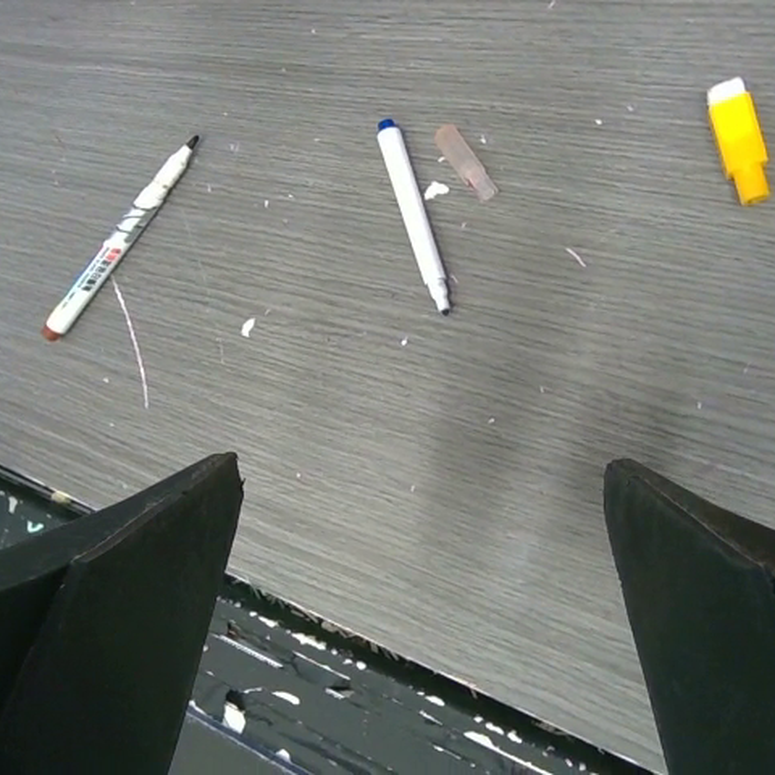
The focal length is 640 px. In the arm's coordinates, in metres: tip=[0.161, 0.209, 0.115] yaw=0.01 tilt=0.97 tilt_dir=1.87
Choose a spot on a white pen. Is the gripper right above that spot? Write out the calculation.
White pen: at (149, 202)
Where the gripper would land: (527, 449)
Gap right in the picture ~ -0.184 m
Gap up in the picture ~ 0.119 m
Picture right, in the arm's axes = (cos(yaw), sin(yaw)) = (cos(0.01), sin(0.01)) = (1.000, 0.010)
Picture up, in the arm's axes = (-sin(yaw), cos(yaw)) = (-0.010, 1.000)
Move = gap right * picture right + gap up * picture up = -0.184 * (1.000, 0.010) + 0.119 * (-0.010, 1.000) = (-0.185, 0.117) m
New position = tip + move = (0.161, 0.209) + (-0.185, 0.117) = (-0.024, 0.326) m
Distance to move = sqrt((-0.185)**2 + 0.117**2) = 0.219 m
Lined up (within 0.02 m)? 0.219 >= 0.02, so no
